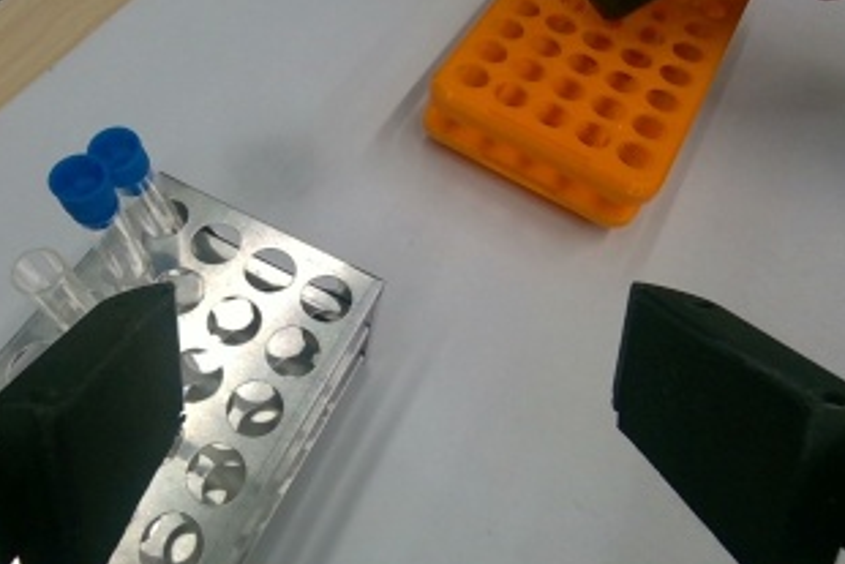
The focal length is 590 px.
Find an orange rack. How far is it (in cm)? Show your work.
Position in the image: (568, 91)
Edges: (483, 15), (694, 117)
Size in pixels = sqrt((694 - 483)^2 + (117 - 15)^2) = 234 px
True size: about 12.3 cm
Distance from the camera = focal length * true size / size in pixels = 590 * 12.3 / 234 = 31.0 cm
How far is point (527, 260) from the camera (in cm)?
31.2
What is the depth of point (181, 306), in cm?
20.8
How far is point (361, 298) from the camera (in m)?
0.21
